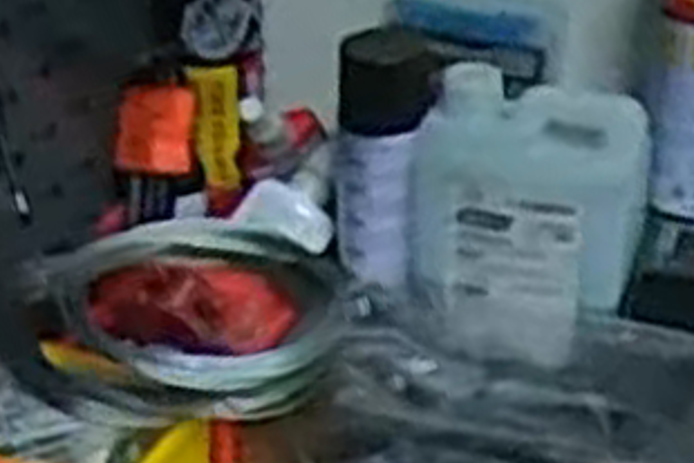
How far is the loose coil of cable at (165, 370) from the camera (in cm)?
94.1
